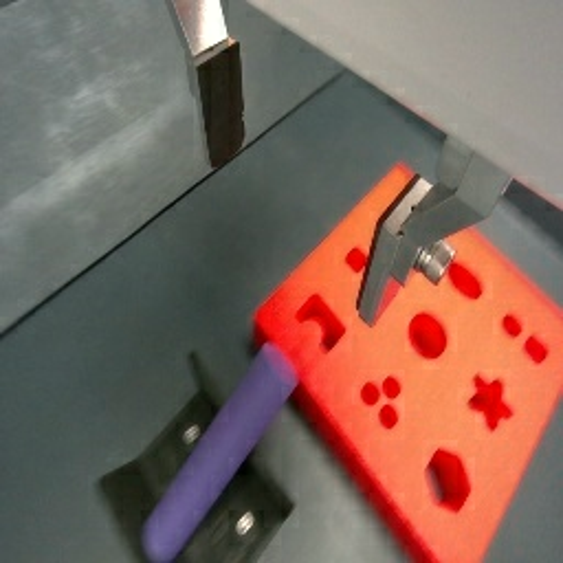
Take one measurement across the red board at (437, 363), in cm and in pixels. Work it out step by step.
True size ≈ 23.8 cm
Opposite edges: (343, 461), (522, 276)
Apparent size = sqrt((522 - 343)^2 + (461 - 276)^2) = 257 px
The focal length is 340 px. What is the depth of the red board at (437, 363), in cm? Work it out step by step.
Depth = focal length * true size / apparent size = 340 * 23.8 / 257 = 31.5 cm
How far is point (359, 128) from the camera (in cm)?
50.3
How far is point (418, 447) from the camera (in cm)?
28.3
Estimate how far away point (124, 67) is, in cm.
38.8
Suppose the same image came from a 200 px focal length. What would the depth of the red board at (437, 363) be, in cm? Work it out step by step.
Depth = focal length * true size / apparent size = 200 * 23.8 / 257 = 18.5 cm
